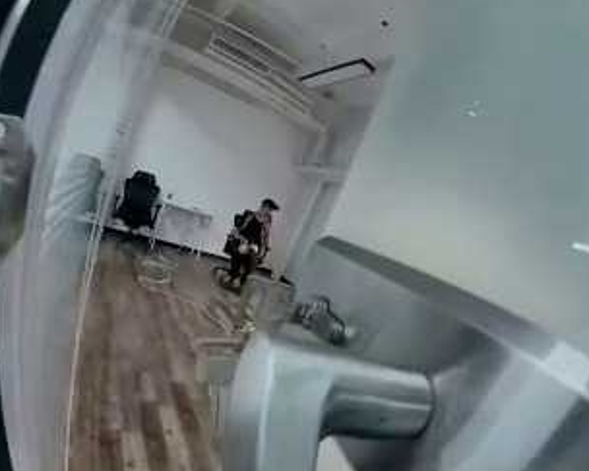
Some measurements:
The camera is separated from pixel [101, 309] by 198.0 cm.
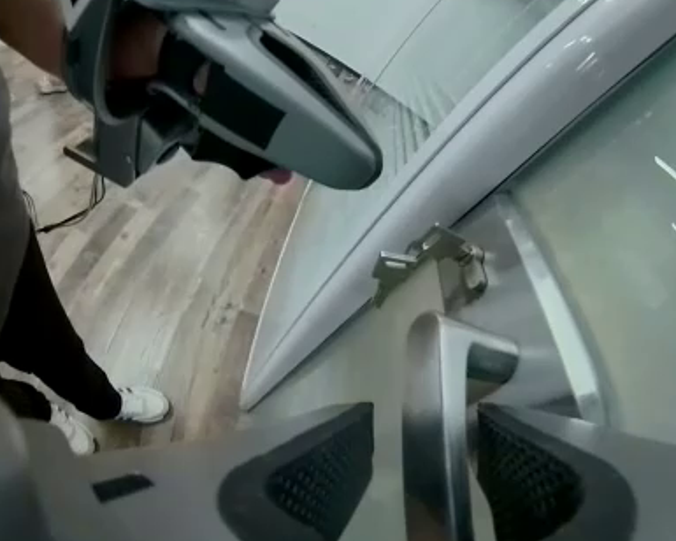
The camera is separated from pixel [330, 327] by 36.7 cm.
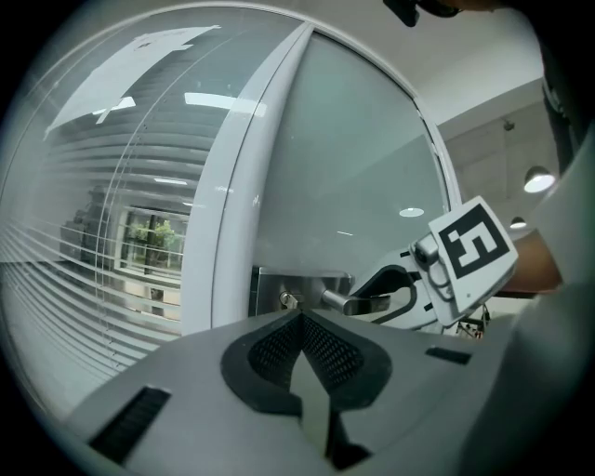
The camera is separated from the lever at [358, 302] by 17.4 cm.
